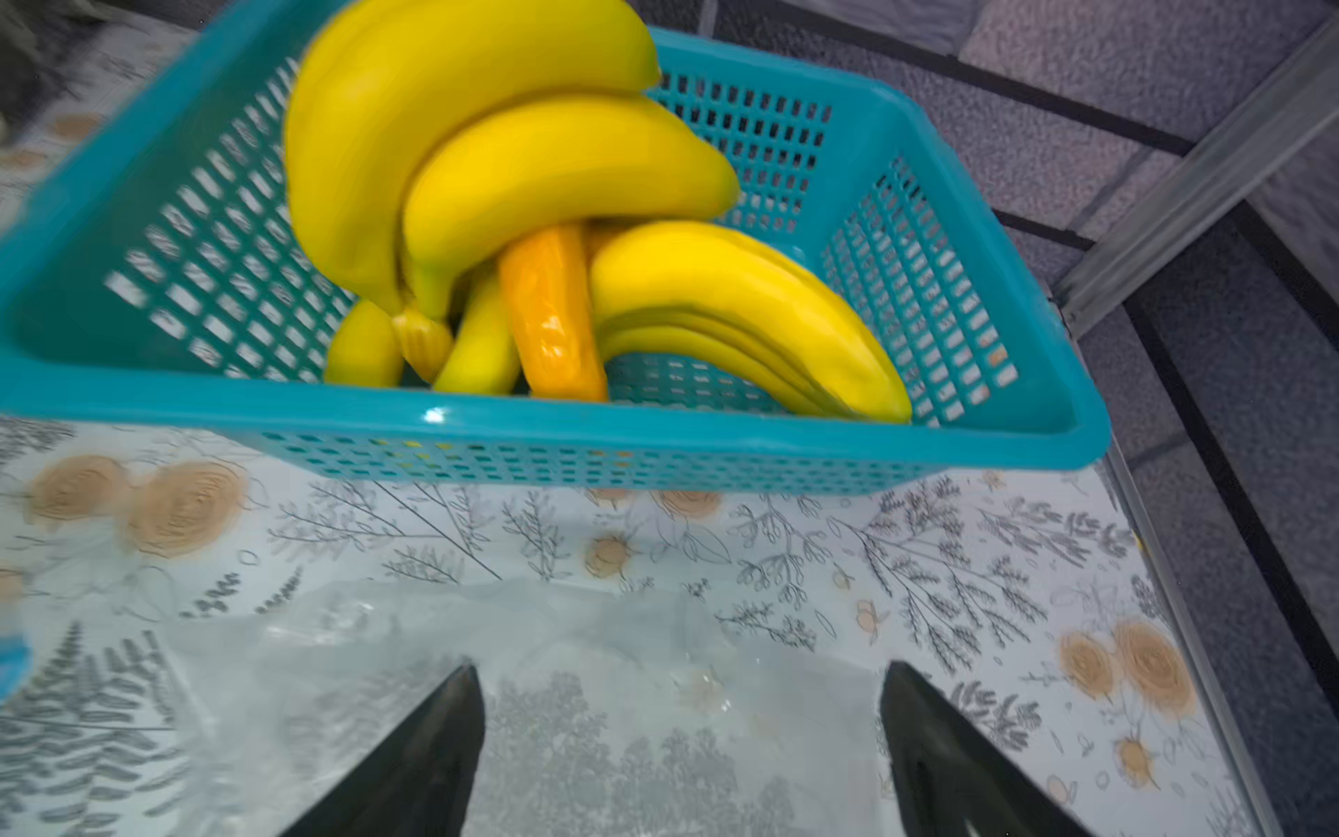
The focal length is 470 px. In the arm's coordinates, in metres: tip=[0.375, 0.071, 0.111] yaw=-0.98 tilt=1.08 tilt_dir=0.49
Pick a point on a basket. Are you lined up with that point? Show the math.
Basket: at (652, 427)
Going straight down, the gripper lands at: (621, 729)
Gap right in the image ≈ -0.007 m (measured in the arm's xy plane; from this camera angle, the point appears right of the landing spot)
Gap up in the image ≈ 0.064 m
Image right, in the arm's axes = (cos(yaw), sin(yaw)) = (cos(-0.98), sin(-0.98)) = (0.557, -0.830)
Image up, in the arm's axes = (-sin(yaw), cos(yaw)) = (0.830, 0.557)
Move = gap right × image right + gap up × image up = -0.007 × (0.557, -0.830) + 0.064 × (0.830, 0.557) = (0.049, 0.041) m
New position = tip + move = (0.375, 0.071) + (0.049, 0.041) = (0.424, 0.112) m
Distance to move = √(0.049² + 0.041²) = 0.064 m
Lined up (within 0.02 m)? 0.064 ≥ 0.02, so no
